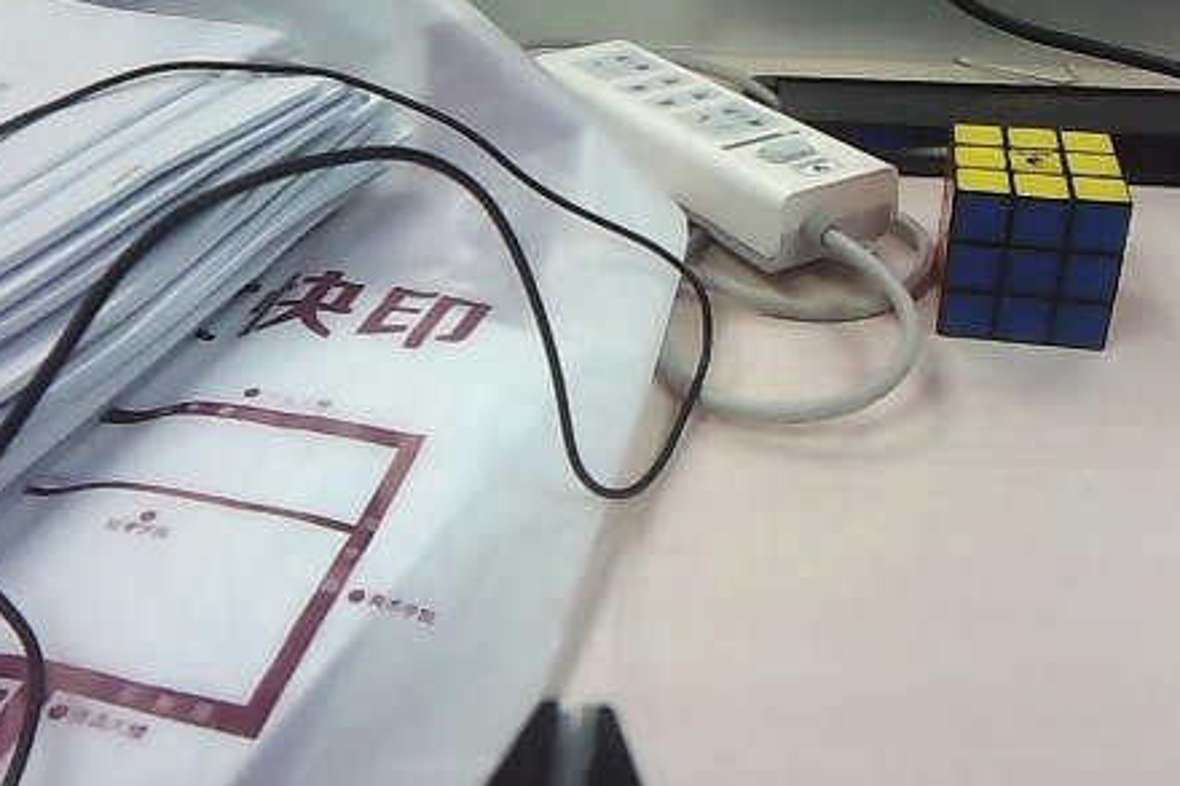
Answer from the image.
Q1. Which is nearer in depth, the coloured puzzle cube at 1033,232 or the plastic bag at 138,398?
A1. the plastic bag

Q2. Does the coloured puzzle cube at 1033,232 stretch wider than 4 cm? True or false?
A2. true

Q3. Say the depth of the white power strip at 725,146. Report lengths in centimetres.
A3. 46.8 cm

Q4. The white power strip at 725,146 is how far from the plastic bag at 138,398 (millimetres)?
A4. 225 mm

